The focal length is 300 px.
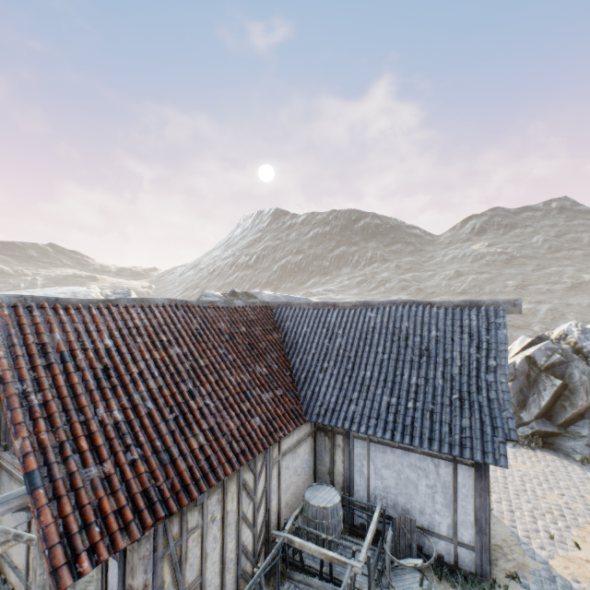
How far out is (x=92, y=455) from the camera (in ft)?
13.5

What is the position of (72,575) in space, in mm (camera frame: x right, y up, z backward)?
(-2403, -3029, -3184)

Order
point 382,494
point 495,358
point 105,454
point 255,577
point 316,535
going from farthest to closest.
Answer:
point 382,494 > point 495,358 > point 316,535 > point 255,577 > point 105,454

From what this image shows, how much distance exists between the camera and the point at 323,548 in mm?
5879

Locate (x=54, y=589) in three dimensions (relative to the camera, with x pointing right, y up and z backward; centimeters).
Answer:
(-250, -306, -307)

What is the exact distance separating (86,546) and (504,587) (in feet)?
26.4

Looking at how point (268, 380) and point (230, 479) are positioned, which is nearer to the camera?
point (230, 479)

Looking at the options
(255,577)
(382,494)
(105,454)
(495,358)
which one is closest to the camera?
(105,454)

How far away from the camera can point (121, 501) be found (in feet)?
12.7

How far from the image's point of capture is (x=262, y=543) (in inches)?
245

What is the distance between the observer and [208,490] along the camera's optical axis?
16.4ft

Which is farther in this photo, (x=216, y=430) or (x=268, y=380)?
(x=268, y=380)

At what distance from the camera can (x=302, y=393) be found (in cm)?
823

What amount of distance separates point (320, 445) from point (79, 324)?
6690mm

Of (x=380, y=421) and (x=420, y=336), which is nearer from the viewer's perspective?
(x=380, y=421)

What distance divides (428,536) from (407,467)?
1513 mm

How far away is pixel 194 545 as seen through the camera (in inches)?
186

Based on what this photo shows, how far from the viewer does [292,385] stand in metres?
8.40

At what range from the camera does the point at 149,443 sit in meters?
4.73

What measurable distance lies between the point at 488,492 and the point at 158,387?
7252mm

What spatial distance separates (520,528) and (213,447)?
8.70m

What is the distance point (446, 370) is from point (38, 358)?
8.09 meters

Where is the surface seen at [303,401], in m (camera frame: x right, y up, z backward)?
(0.24, -2.90, -8.02)
